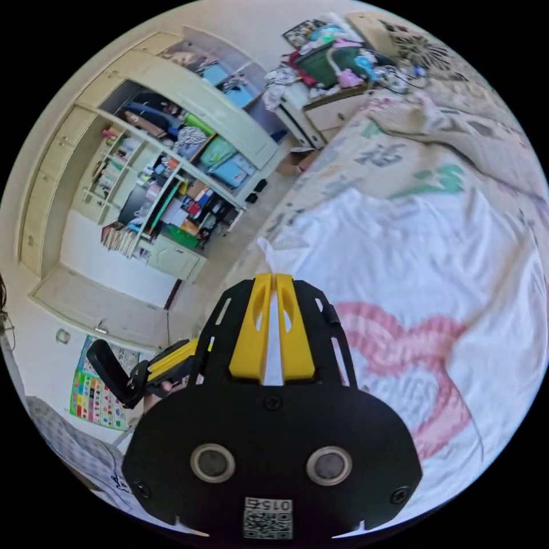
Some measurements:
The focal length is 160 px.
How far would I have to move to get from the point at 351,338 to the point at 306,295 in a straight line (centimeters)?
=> Estimated: 11.9 cm.
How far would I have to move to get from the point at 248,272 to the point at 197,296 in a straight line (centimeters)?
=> Estimated: 150.1 cm.
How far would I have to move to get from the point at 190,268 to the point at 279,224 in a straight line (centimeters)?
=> Estimated: 170.4 cm.
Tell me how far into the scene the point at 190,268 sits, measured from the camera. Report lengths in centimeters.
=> Its depth is about 173.9 cm.
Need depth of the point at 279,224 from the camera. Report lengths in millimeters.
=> The depth is 368 mm.
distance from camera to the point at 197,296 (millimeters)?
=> 1632 mm from the camera.
